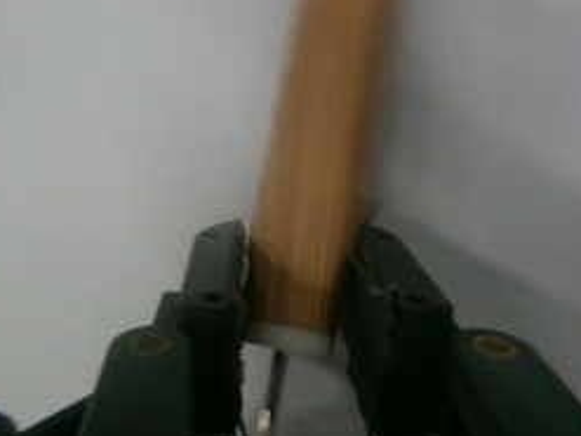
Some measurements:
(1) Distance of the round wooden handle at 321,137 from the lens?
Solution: Roughly 9.2 cm.
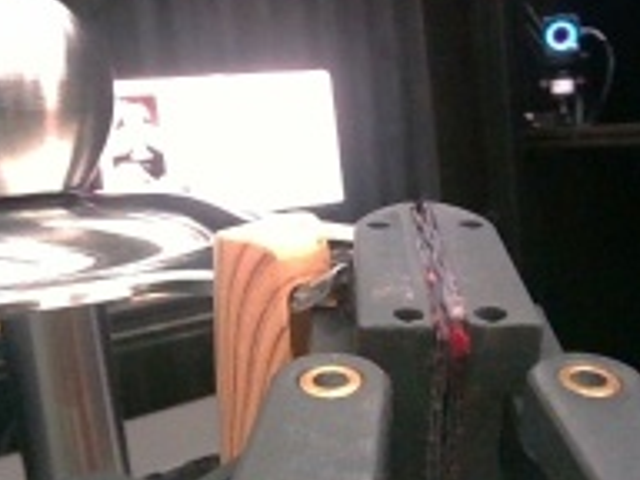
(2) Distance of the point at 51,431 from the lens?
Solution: Roughly 12.9 cm.
